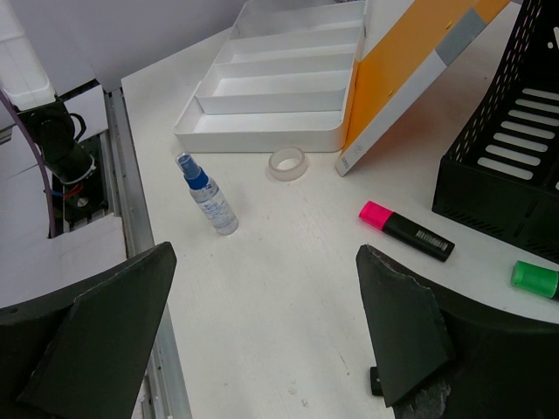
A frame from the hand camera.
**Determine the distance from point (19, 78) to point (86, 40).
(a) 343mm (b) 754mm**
a

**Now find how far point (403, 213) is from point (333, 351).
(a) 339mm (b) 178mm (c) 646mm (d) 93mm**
b

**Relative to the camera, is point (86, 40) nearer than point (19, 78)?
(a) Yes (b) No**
b

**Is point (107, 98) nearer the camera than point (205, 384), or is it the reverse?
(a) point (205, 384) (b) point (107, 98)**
a

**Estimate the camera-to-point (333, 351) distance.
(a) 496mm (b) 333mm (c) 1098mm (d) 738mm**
b

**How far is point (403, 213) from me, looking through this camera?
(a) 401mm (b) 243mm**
a

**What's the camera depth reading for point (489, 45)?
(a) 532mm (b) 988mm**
a

